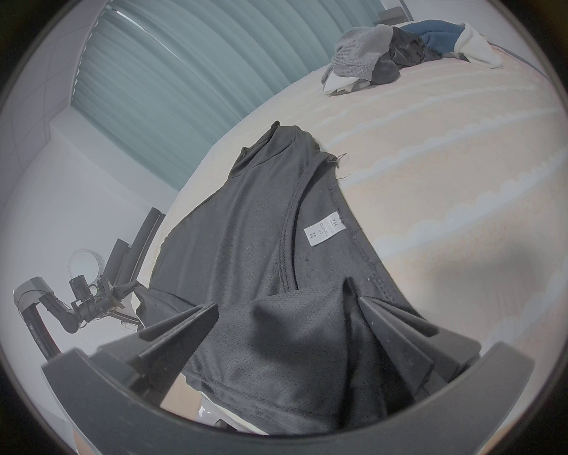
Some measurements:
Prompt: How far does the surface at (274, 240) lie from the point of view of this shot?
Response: about 5.8 in

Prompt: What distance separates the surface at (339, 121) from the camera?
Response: about 7.7 in

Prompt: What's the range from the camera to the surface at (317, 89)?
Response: about 14.7 in

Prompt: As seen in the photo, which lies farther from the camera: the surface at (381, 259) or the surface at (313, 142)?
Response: the surface at (313, 142)

